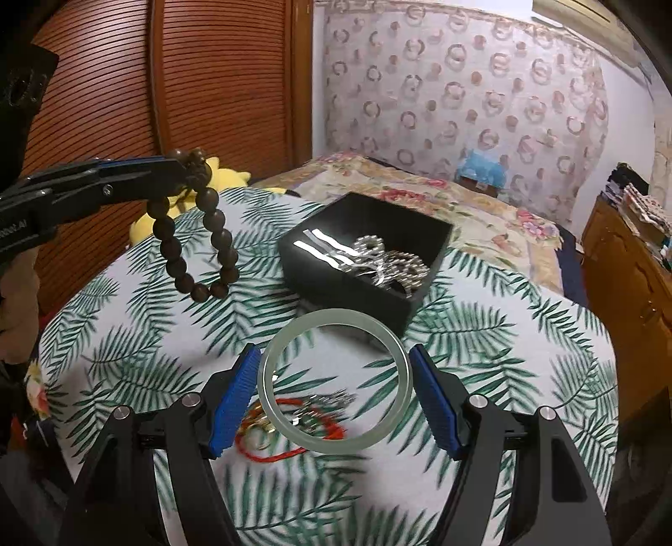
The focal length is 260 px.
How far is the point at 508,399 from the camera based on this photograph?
0.163 m

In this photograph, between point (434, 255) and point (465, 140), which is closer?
point (434, 255)

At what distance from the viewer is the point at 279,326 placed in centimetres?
22.4

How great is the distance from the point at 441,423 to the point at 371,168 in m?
1.408

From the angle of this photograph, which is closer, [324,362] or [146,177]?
[146,177]

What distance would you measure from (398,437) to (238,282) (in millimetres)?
214

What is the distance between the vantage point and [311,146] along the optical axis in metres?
2.201

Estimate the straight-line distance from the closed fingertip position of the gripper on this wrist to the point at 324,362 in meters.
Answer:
0.075

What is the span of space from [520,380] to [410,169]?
205.5 centimetres

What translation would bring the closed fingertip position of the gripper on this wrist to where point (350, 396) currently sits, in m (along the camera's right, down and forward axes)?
(0.010, 0.046, 0.048)

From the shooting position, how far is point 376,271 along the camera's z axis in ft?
0.850

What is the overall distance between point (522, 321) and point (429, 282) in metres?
0.121

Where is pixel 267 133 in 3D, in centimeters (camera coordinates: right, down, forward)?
(-32.9, -73.4, 108.7)

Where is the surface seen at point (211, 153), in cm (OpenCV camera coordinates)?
(-50.4, -53.2, 87.9)

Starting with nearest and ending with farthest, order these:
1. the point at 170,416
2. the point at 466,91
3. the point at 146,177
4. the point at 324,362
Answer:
the point at 170,416 < the point at 146,177 < the point at 324,362 < the point at 466,91

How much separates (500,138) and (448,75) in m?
0.594

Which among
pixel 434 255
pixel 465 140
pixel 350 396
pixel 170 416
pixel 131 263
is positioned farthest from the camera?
pixel 465 140

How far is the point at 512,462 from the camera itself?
0.123 metres

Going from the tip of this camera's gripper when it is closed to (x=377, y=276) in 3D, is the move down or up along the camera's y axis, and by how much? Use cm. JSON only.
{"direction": "up", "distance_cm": 4.3}

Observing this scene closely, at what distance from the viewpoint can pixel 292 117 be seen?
3.828 ft

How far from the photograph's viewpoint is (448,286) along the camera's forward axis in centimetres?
25.9

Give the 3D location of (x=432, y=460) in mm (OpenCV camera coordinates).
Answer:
(67, 121, 138)

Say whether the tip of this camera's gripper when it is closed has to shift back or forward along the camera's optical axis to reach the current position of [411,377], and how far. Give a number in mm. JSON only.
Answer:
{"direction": "back", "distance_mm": 24}

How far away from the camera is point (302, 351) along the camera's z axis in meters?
0.206

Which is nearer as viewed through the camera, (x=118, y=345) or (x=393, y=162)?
(x=118, y=345)

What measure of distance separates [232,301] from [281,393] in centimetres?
11.0

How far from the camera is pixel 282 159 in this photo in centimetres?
126.1
